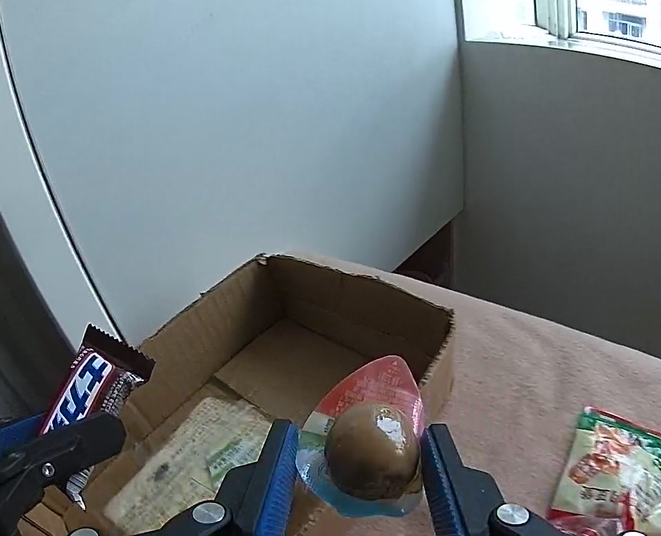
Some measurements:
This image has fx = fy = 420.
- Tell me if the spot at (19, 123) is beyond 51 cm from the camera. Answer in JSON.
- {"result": false}
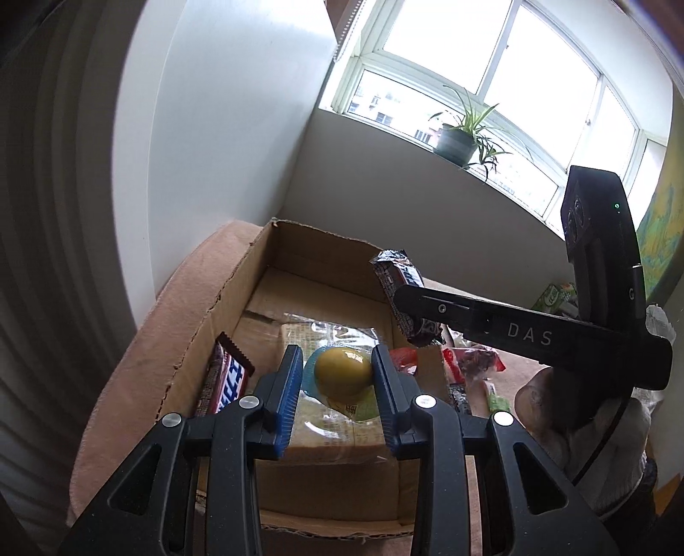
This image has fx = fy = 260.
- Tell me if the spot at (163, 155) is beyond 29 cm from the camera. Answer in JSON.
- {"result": false}
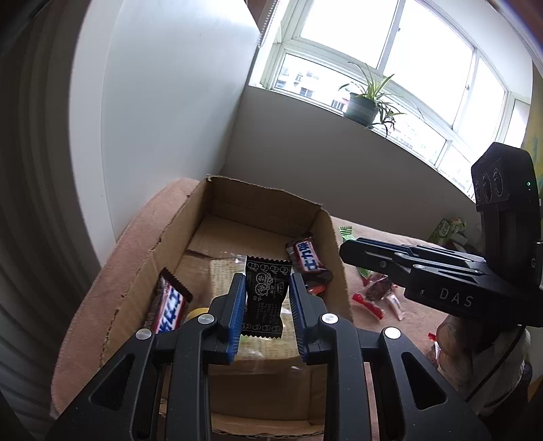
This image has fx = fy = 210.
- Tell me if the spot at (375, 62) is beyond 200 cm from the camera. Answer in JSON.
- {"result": false}
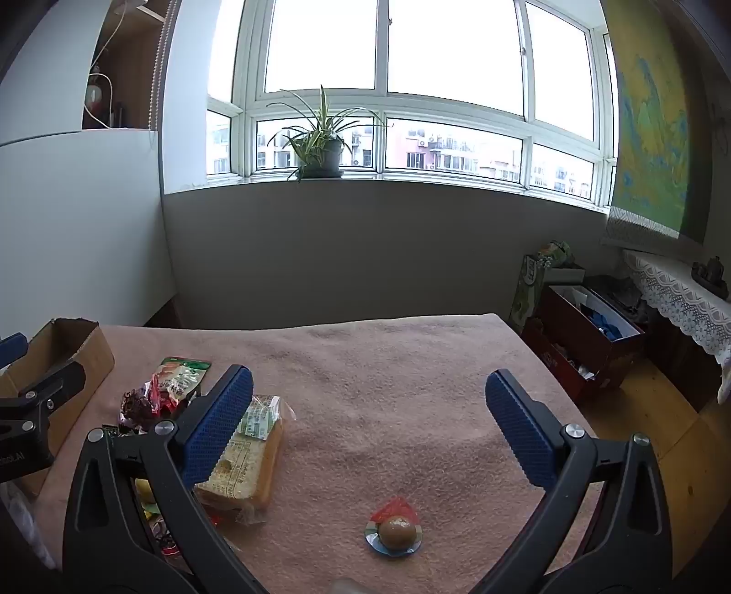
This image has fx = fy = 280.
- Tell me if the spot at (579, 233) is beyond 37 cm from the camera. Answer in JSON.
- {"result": true}
